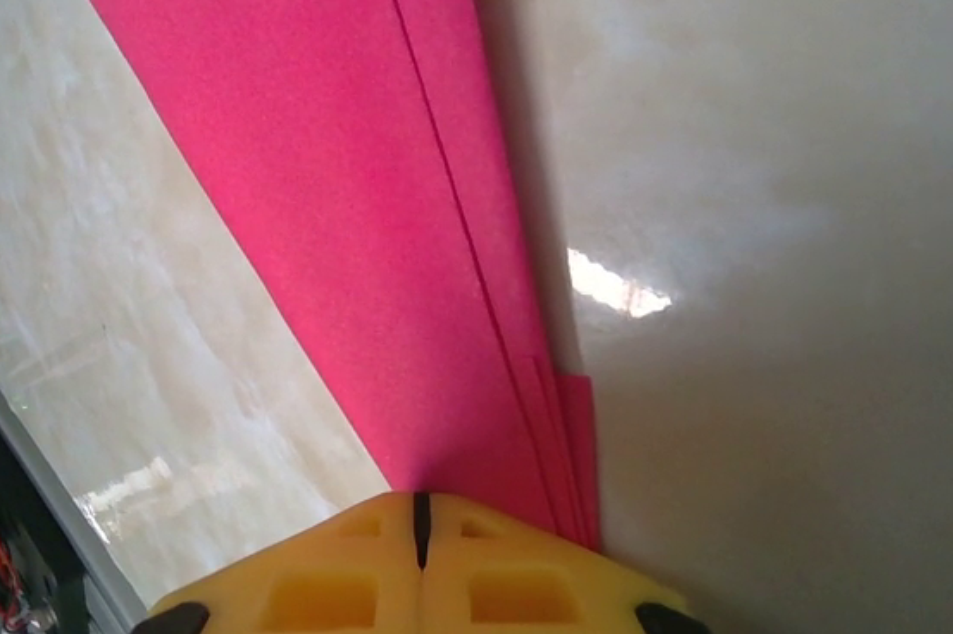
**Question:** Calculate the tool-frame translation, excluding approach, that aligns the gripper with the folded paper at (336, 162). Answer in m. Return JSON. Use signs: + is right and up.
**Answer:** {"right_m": -0.011, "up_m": 0.048}

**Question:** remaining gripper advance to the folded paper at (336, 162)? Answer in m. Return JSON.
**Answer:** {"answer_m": 0.013}

